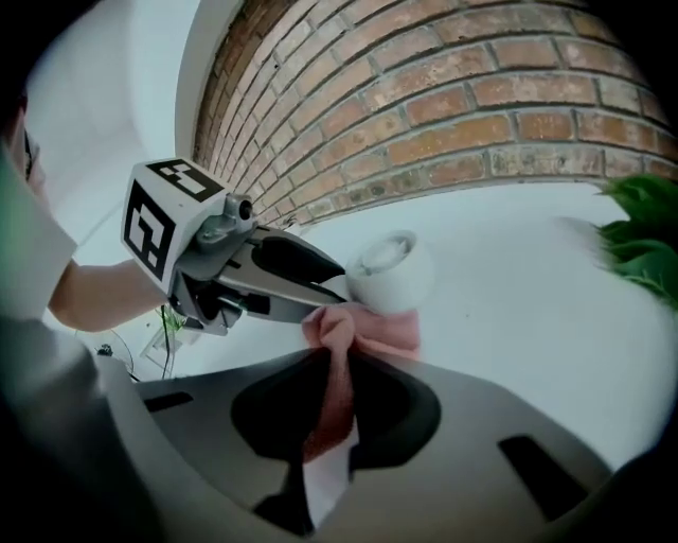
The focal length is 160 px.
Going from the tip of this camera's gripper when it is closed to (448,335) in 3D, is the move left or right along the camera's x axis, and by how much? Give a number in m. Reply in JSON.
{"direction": "right", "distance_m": 0.082}

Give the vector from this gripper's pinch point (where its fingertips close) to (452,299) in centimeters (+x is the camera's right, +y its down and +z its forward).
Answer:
(9.8, -2.8, 0.5)

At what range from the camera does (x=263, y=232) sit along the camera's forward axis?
153mm

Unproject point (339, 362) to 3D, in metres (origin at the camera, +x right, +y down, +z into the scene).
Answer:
(0.000, 0.065, 0.101)

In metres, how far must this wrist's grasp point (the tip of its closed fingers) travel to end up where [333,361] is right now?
0.013

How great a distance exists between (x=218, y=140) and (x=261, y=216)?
40.5 centimetres

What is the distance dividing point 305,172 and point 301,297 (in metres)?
0.423

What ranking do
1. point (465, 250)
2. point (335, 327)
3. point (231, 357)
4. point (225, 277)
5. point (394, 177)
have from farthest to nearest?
point (394, 177) → point (231, 357) → point (465, 250) → point (335, 327) → point (225, 277)

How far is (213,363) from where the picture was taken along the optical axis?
0.629ft

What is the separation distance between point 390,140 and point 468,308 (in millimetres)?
314

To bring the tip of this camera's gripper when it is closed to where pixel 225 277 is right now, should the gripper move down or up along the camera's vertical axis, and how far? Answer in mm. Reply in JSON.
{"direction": "up", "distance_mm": 47}

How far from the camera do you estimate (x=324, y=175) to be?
386 millimetres

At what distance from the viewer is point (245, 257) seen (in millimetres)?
111

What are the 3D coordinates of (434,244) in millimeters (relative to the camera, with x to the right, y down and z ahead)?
(114, -28, 174)

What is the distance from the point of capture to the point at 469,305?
100 millimetres

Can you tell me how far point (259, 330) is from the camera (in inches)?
8.09

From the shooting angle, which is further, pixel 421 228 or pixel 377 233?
pixel 377 233

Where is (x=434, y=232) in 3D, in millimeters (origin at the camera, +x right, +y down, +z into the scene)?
(125, -46, 189)

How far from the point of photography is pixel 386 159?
0.283m

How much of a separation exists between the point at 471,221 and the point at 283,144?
48.4 centimetres

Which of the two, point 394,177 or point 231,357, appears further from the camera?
point 394,177

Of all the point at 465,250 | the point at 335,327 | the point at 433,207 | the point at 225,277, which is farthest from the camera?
the point at 433,207

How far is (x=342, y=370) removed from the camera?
0.100 m

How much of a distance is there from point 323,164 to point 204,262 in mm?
382

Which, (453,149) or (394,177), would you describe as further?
(394,177)

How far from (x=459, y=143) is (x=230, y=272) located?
361 millimetres

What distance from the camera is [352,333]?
0.112 meters
